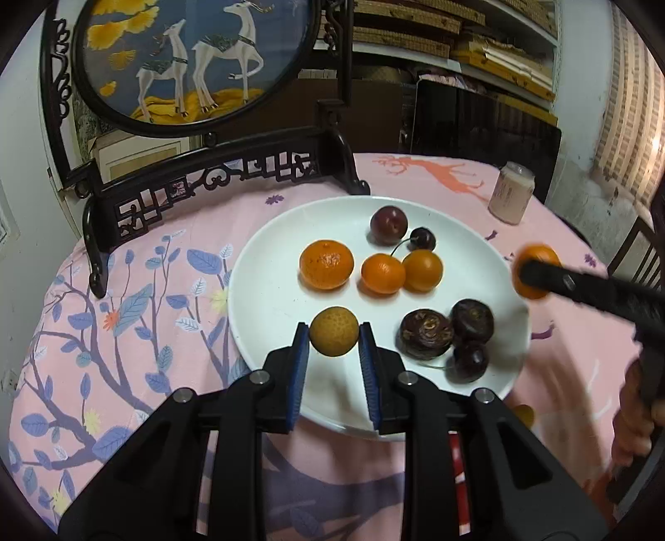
### Work out how much farther the point at (432, 222) lies from the camera than the point at (157, 404) does. Answer in cm. Answer in a sentence.
Compared with the point at (157, 404), the point at (432, 222) is farther from the lens by 14.3 cm.

